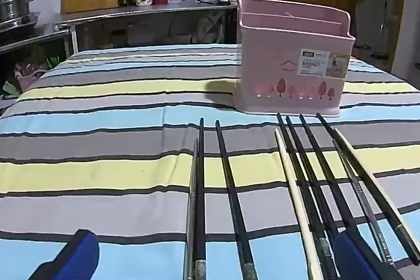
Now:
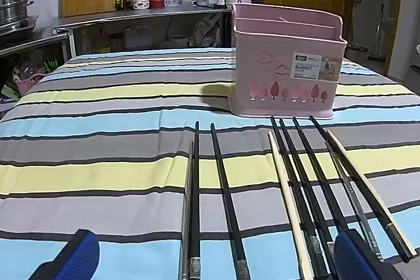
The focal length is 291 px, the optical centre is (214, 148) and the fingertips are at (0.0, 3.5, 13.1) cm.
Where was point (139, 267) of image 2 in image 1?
[141, 270]
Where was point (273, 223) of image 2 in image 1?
[281, 224]
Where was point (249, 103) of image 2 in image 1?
[254, 100]
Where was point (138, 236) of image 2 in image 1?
[140, 237]
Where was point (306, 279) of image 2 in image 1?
out of view
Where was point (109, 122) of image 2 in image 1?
[111, 118]
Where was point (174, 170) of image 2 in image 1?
[178, 168]
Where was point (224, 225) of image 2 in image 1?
[230, 226]
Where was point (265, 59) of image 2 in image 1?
[271, 54]
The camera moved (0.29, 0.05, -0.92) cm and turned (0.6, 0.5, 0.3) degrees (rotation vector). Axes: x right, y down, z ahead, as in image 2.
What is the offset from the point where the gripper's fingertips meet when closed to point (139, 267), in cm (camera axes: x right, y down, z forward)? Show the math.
Match in image 1: (141, 270)
Lens distortion: too large to triangulate
Depth ≈ 18.3 cm
Right of the camera ≈ -5.2 cm
Down from the camera ≈ 8.2 cm
From the fingertips = (right, down, depth) − fingertips = (-5.2, 8.2, 18.3) − (0.0, 3.5, 13.1) = (-5.2, 4.7, 5.2) cm
Between the fingers? no
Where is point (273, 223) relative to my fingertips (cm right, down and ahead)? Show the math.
Match in image 1: (281, 224)
Lens distortion: small
Without the rotation = (281, 224) rotated by (-0.6, -0.5, -0.3) degrees = (279, 227)
Shift in x = 279 − 273 = 6 px, too small to triangulate
Depth ≈ 22.4 cm
Right of the camera ≈ 4.7 cm
Down from the camera ≈ 6.0 cm
From the fingertips = (right, down, depth) − fingertips = (4.7, 6.0, 22.4) − (0.0, 3.5, 13.1) = (4.7, 2.5, 9.3) cm
Between the fingers? no
